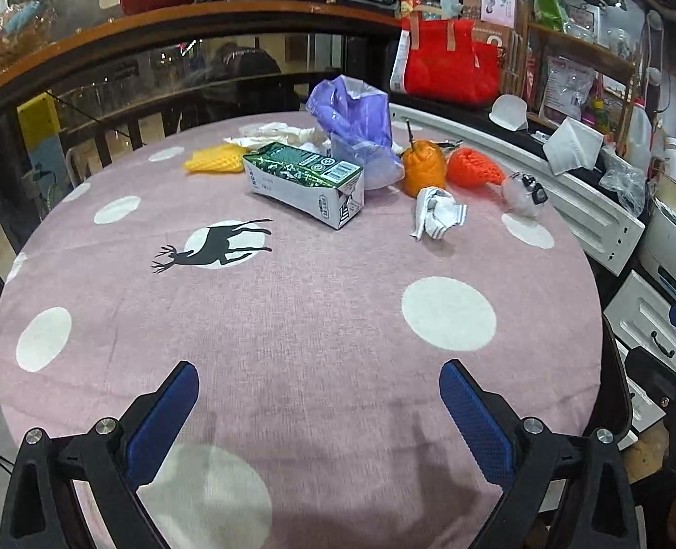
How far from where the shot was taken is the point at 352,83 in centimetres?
30.5

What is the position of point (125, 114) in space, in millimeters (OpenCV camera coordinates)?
(-771, -604, 769)

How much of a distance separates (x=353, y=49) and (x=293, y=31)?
44.7cm

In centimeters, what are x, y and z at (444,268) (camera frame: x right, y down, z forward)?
(8.7, -0.5, 23.2)

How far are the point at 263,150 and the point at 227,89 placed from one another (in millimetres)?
1046

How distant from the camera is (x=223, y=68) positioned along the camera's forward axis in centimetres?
128.3

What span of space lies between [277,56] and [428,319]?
1.790m

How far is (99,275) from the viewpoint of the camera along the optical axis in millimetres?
206

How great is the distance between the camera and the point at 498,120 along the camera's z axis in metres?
0.605

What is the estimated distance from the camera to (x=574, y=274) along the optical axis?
0.785 feet

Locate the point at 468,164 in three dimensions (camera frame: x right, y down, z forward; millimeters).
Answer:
(155, -130, 313)

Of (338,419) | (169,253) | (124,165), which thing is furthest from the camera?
(124,165)

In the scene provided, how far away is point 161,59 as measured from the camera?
0.849 m

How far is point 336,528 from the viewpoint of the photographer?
96mm

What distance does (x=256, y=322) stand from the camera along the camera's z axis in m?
0.183

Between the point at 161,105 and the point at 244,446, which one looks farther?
the point at 161,105

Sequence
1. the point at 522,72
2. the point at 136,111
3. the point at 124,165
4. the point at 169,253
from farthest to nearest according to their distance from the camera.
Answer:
the point at 136,111, the point at 522,72, the point at 124,165, the point at 169,253

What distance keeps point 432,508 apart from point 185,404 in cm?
12.0

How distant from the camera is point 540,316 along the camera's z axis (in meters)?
0.196

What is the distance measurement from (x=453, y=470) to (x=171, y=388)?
0.133 meters

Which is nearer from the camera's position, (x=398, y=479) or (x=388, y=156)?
(x=398, y=479)

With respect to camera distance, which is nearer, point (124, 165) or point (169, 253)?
point (169, 253)

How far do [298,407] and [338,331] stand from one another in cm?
5.6
